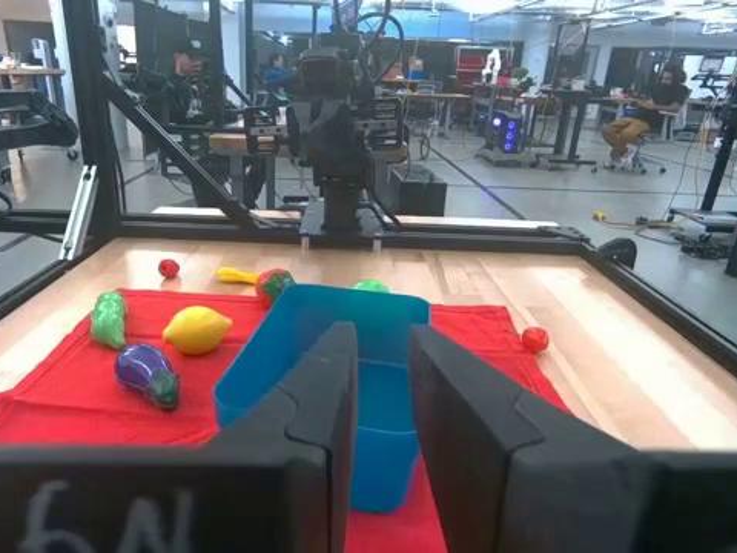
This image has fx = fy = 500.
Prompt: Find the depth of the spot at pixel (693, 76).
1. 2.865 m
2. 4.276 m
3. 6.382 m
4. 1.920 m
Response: 2

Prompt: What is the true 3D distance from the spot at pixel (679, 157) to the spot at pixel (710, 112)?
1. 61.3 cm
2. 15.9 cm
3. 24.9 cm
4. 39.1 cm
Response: 4

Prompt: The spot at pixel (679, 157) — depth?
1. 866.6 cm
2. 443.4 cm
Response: 2

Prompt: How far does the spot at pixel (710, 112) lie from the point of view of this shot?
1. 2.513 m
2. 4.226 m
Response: 2

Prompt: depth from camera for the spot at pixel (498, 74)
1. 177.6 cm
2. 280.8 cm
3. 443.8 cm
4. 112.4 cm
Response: 3

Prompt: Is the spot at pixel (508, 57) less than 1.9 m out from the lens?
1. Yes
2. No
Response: 2

